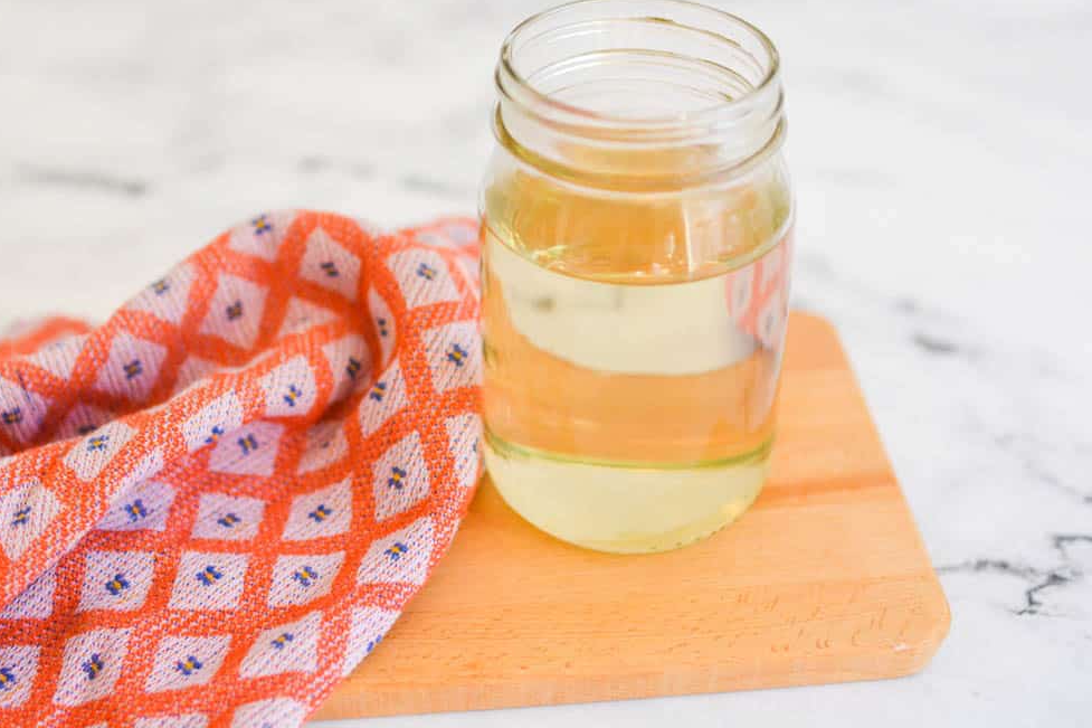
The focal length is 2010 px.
[request] How far away does the wooden cutting board at pixel [693, 598] sit from the point where this was shot?
1: 53.2 centimetres
2: 95.6 centimetres
3: 308.4 centimetres
4: 171.7 centimetres
[reply] 1
[request] Any idea how far the glass mason jar at pixel [634, 271] is from the wooden cutting board at pixel [693, 598]?
1: 4.7 centimetres
2: 9.2 centimetres
[reply] 2
[request] How far is the glass mason jar at pixel [634, 271] from me, looking through this camera?
1: 50.6 centimetres
2: 23.8 centimetres
[reply] 1
[request] What's the z-distance of the jar rim at pixel [680, 120] from the camera?
1: 27.9 centimetres
2: 139.6 centimetres
3: 81.7 centimetres
4: 47.8 centimetres
[reply] 4
